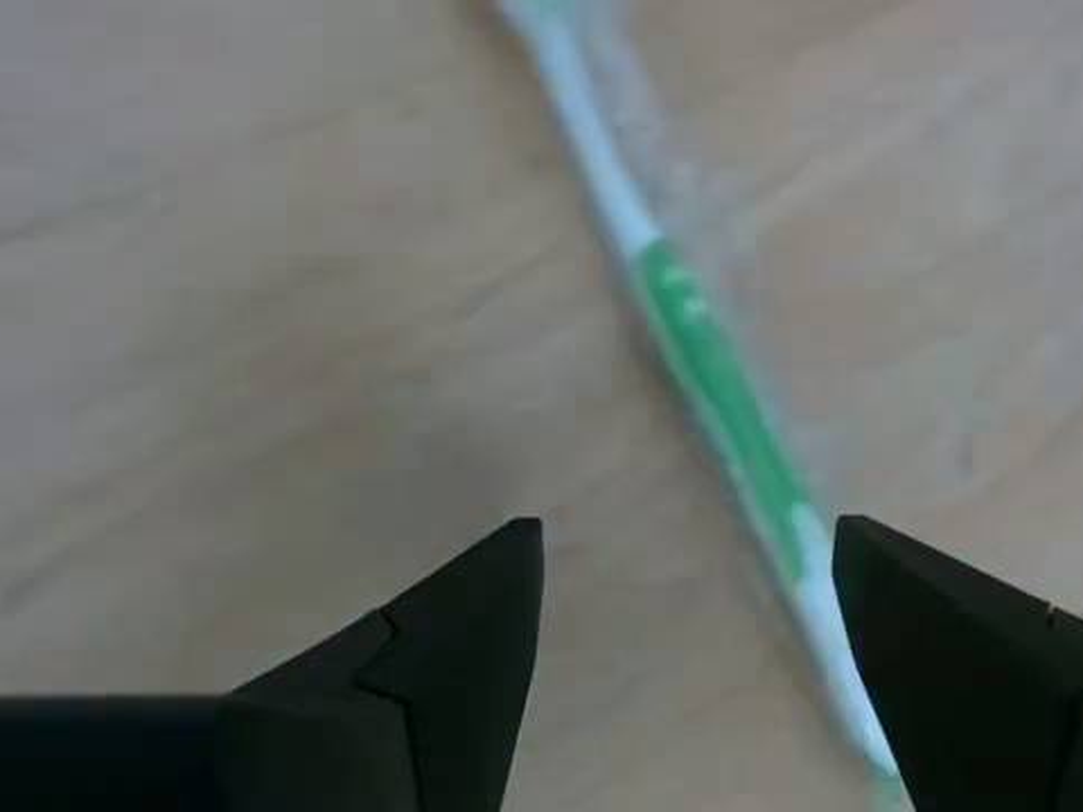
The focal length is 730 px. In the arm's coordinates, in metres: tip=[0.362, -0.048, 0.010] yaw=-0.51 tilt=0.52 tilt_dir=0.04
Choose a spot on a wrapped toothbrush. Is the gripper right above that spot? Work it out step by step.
Wrapped toothbrush: at (693, 359)
Where the gripper would land: (636, 519)
Offset right in the image ≈ 0.010 m
Offset up in the image ≈ 0.027 m
Image right, in the arm's axes = (cos(yaw), sin(yaw)) = (cos(-0.51), sin(-0.51)) = (0.873, -0.488)
Image up, in the arm's axes = (-sin(yaw), cos(yaw)) = (0.488, 0.873)
Move = offset right × image right + offset up × image up = 0.010 × (0.873, -0.488) + 0.027 × (0.488, 0.873) = (0.022, 0.019) m
New position = tip + move = (0.362, -0.048) + (0.022, 0.019) = (0.384, -0.029) m
Distance to move = √(0.022² + 0.019²) = 0.029 m
Lined up (within 0.02 m)? 0.029 ≥ 0.02, so no
